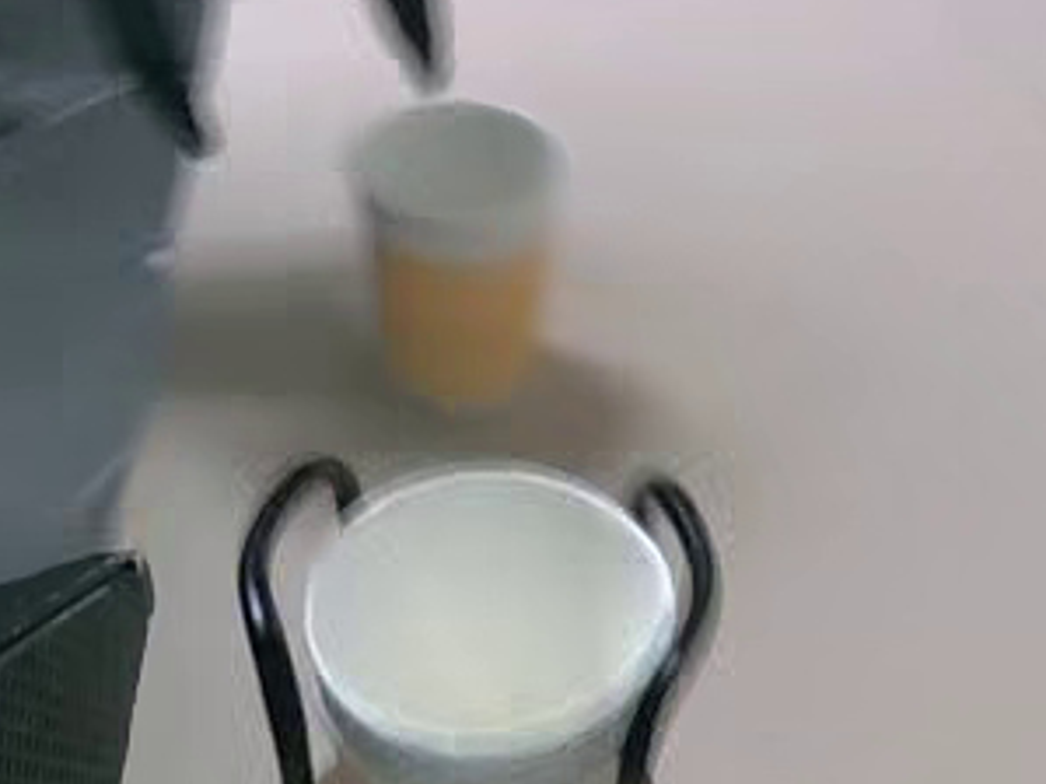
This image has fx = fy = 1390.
**Question:** The cup near x=453, y=173 width?
[A] 5.2 centimeters
[B] 3.7 centimeters
**Answer:** A

**Question:** How long does the cup near x=453, y=173 measure from end to end?
[A] 6.3 centimeters
[B] 9.9 centimeters
**Answer:** B

